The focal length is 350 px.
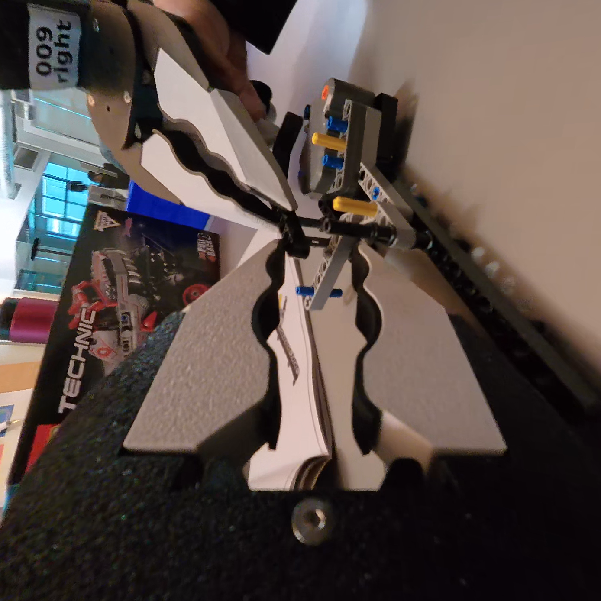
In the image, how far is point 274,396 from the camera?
2.95 inches

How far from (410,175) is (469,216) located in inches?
1.66

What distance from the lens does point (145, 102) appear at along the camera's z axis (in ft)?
0.624

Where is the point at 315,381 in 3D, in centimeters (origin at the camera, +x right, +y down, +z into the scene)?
(0.9, 4.3, 19.4)

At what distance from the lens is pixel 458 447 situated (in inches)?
2.52

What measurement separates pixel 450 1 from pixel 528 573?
0.667 feet

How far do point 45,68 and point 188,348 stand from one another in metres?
0.201

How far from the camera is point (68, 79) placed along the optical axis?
0.658 feet

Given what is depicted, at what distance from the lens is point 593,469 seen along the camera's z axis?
0.196 ft

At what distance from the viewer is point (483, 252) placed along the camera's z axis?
0.119m

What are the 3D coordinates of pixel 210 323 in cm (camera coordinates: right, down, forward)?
(-2.3, 0.5, 9.3)

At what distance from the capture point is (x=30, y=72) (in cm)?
18.1

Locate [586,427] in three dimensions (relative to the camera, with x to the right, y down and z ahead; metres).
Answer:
(0.073, 0.032, 0.088)

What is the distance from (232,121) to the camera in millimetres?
157

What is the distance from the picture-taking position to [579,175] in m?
0.095
